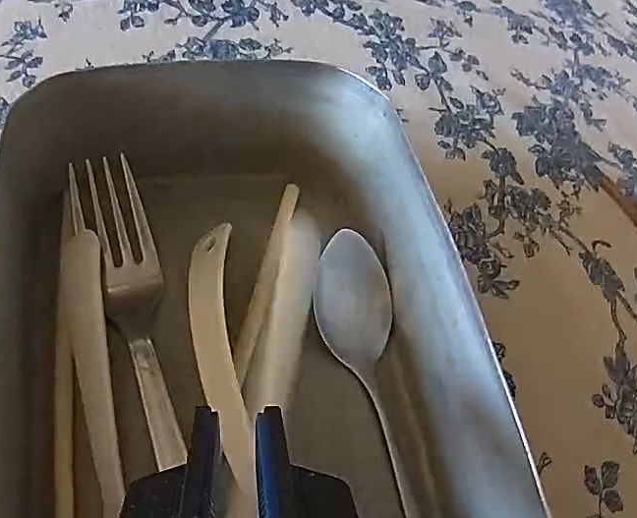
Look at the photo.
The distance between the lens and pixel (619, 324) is 22.9 centimetres.
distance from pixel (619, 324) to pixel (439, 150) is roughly 11.1 centimetres
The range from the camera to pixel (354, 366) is 19.3 centimetres.
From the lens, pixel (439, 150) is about 27.0 centimetres away.
